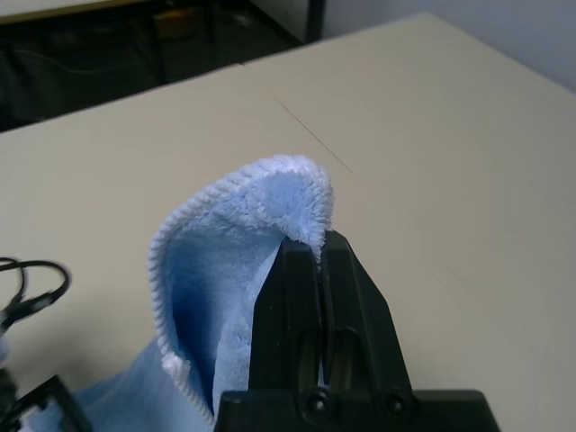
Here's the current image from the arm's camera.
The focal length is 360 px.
Query: Find the towel and give the pixel. Don't guess: give "not visible" if it isn't shown.
Result: <280, 193>
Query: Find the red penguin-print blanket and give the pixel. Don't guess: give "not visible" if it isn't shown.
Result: not visible
Query: what depth is the spot at pixel <196, 275> at
Measure in millimeters. Tell me briefly.
Result: Estimated at 149 mm.
